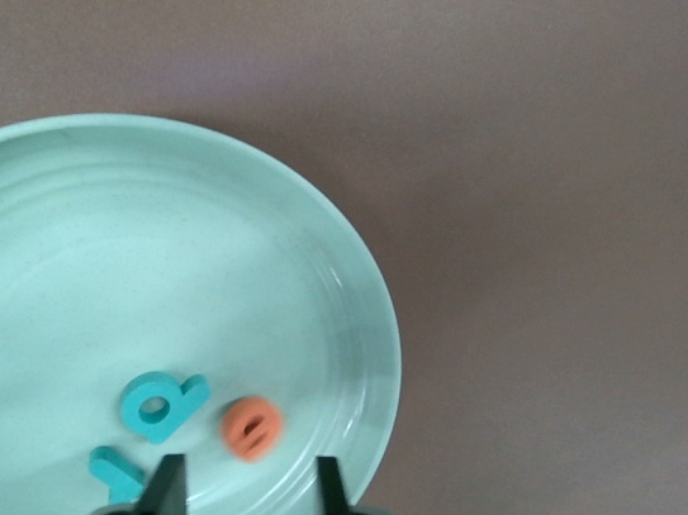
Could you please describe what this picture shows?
A pale green plate on a brown surface holds two teal letter-shaped pieces and a small orange one, with dark gripper tips at the bottom edge.
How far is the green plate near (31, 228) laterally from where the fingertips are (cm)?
left 7.1
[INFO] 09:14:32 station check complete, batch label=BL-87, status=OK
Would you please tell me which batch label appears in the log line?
BL-87
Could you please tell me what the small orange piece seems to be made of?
Possibly foam or plastic
